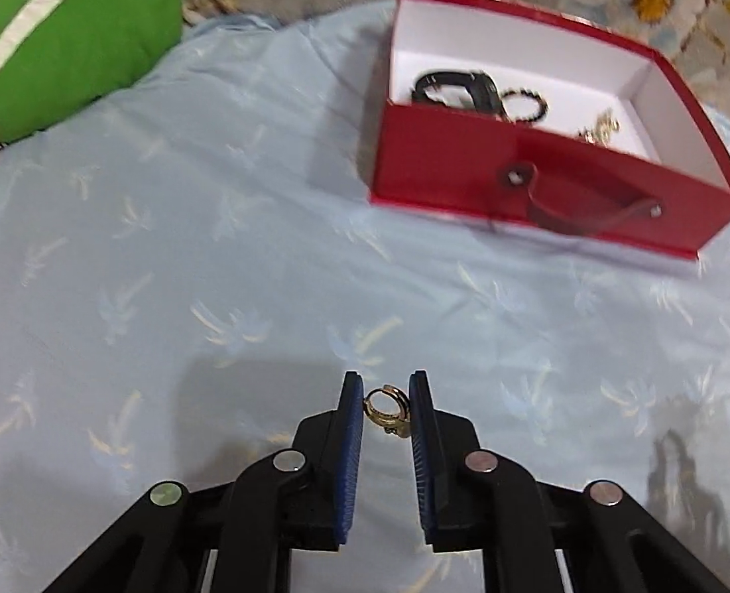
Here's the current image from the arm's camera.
1. Along the viewing direction, how far away is the spot at pixel (671, 221)?
1: 271 millimetres
2: 74 millimetres
3: 142 millimetres
1
2. Depth-wise, how much farther is the spot at pixel (534, 105) than the spot at pixel (225, 331)?
1: 47 millimetres
2: 82 millimetres
3: 143 millimetres
3
3. Estimate the camera's range to the spot at pixel (307, 454).
1: 39 millimetres
2: 82 millimetres
3: 27 millimetres
4: 57 millimetres
2
4. What's the length of the vector from the spot at pixel (258, 81) to the spot at pixel (307, 454)?
1: 650 millimetres
2: 388 millimetres
2
5. How much distance separates the camera from the spot at pixel (526, 460)?
1: 204 millimetres
2: 389 millimetres
1
6. what is distance of the spot at pixel (258, 81) to the camera
1: 251 millimetres
2: 363 millimetres
3: 173 millimetres
2
7. Give me the range from the camera to the spot at pixel (546, 254).
1: 169 millimetres
2: 485 millimetres
3: 286 millimetres
3
